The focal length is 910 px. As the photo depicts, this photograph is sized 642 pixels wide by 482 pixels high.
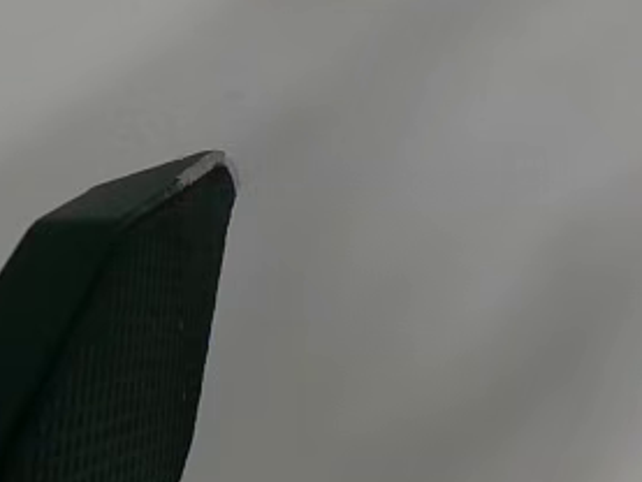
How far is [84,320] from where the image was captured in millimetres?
69

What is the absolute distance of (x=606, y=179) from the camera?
0.166 metres

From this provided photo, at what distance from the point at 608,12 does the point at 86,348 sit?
135 millimetres

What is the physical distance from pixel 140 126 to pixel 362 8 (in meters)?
0.046

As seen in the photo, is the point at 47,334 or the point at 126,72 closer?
the point at 47,334

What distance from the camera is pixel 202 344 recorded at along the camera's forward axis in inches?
3.84

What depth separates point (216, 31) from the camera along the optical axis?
17.2cm

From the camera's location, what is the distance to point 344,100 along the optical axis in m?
0.170

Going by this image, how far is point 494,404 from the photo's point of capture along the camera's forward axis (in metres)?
0.161

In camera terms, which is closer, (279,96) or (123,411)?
(123,411)

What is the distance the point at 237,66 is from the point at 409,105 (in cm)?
3.3

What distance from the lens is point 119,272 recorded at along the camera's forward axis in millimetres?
74

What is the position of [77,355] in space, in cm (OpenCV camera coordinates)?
(-1.6, 0.8, 6.8)

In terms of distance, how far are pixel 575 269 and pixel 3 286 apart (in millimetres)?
115

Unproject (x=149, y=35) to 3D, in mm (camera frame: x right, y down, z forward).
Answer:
(-32, -38, 172)

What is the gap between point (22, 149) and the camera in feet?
0.563

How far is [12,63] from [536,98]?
0.317 ft

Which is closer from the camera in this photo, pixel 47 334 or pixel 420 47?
pixel 47 334

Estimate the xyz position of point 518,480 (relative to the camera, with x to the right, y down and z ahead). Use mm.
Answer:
(34, 42, 160)

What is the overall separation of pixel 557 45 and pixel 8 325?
0.129 m

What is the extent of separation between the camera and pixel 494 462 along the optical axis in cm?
16.0
